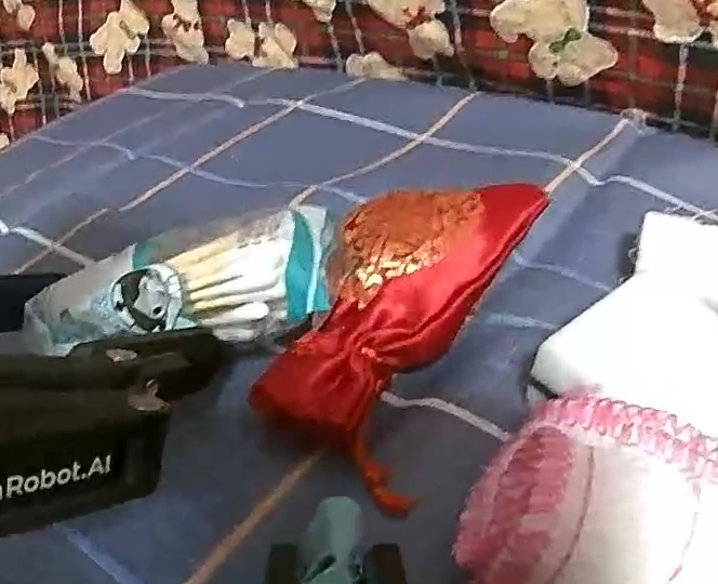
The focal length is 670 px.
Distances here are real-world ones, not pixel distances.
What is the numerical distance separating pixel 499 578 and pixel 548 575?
0.011 meters

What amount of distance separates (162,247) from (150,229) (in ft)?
0.356

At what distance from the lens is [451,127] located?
375 millimetres

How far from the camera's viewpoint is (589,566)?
102mm

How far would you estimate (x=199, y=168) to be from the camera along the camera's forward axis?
0.349 meters

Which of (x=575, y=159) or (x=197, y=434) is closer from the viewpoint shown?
(x=197, y=434)

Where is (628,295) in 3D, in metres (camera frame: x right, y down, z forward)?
(0.080, -0.001, 0.186)

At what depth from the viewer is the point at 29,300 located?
0.195 meters

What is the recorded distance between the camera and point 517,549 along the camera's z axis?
0.106 metres

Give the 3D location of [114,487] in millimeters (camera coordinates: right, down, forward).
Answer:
(-45, 35, 113)

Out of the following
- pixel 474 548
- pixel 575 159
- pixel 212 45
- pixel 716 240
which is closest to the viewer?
pixel 474 548

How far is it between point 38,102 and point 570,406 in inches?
28.89

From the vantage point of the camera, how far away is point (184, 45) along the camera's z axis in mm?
568

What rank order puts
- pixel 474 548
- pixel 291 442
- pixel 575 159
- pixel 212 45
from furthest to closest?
pixel 212 45 > pixel 575 159 > pixel 291 442 > pixel 474 548

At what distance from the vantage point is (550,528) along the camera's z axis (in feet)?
0.341

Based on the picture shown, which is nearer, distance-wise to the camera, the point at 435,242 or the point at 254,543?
the point at 254,543

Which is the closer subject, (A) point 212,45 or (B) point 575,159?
(B) point 575,159

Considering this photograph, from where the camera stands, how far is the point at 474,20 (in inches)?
15.45

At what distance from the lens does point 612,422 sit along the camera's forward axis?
0.438ft

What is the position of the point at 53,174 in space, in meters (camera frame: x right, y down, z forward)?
(-0.179, -0.075, 0.362)

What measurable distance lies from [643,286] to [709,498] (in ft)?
0.306

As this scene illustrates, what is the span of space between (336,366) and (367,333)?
0.044 ft

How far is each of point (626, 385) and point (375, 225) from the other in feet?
0.315
